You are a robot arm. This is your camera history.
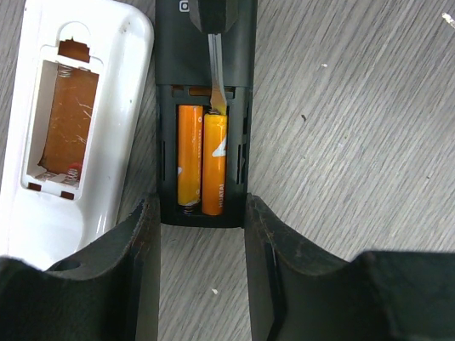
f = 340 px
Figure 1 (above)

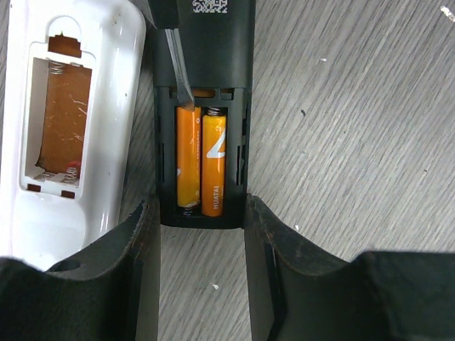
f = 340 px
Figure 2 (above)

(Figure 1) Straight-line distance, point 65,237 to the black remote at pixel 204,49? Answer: 0.093 m.
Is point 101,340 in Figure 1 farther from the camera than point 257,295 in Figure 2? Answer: No.
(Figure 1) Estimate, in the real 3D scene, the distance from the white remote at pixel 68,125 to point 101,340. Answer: 0.097 m.
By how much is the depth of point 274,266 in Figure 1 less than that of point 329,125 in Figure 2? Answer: 0.069 m.
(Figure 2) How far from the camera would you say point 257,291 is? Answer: 0.104 m.
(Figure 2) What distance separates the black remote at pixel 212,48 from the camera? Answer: 0.123 m.
